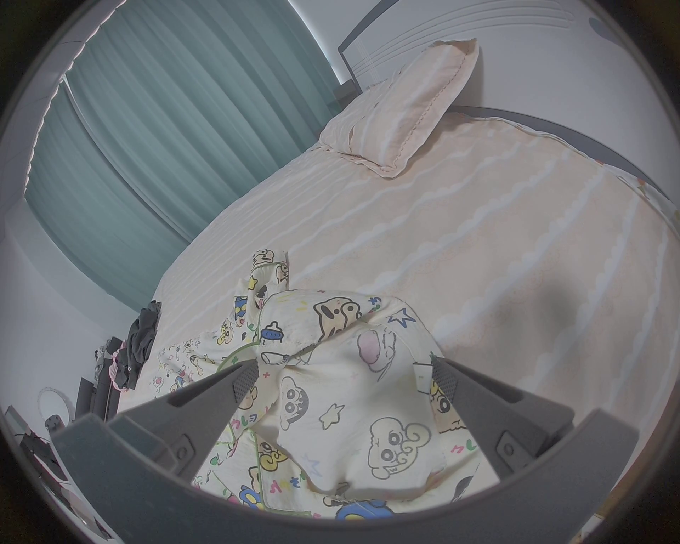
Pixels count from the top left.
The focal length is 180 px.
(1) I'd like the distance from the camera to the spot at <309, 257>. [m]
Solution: 0.278 meters
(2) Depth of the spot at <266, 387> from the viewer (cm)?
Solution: 16.0 centimeters
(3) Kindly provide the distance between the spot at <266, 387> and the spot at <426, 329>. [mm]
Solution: 165 millimeters
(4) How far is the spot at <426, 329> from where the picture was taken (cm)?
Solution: 13.9 centimeters
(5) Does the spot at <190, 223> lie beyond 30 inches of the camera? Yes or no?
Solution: Yes
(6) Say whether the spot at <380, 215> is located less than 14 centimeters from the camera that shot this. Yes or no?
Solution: No
